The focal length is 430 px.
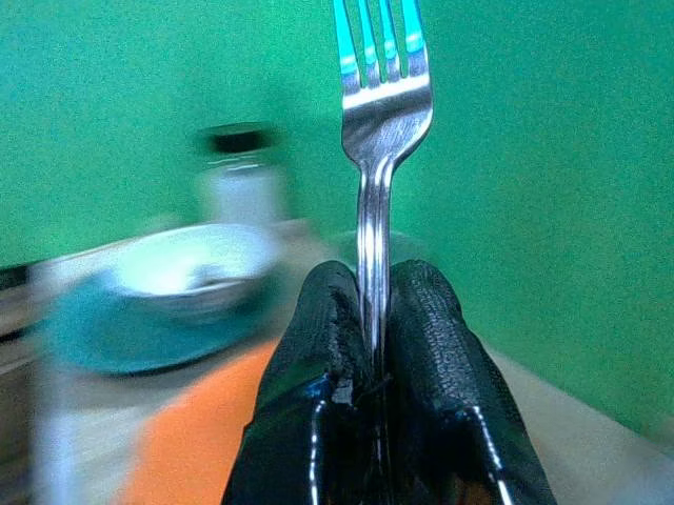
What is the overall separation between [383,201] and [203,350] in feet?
0.95

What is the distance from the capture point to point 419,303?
0.237 feet

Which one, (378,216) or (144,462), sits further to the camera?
(144,462)

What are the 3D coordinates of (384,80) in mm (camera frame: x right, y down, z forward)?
(12, -44, 111)

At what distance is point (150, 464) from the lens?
0.23 metres

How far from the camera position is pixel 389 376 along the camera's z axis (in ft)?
0.23

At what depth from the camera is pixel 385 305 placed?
0.265 feet

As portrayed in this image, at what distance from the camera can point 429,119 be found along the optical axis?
0.343ft

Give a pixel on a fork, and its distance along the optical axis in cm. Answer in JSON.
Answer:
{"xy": [381, 125], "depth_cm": 10.8}

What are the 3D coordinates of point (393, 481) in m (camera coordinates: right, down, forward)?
(0.009, 0.037, 0.067)

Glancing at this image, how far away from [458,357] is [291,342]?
0.03 meters

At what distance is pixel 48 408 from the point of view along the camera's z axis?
326 millimetres

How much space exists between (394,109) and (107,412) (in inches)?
12.54

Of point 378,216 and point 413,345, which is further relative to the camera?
point 378,216

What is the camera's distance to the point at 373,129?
10.8cm

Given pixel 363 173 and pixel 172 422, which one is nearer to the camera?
pixel 363 173

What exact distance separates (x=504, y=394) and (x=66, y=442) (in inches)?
13.22

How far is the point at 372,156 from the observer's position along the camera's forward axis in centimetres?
10.5
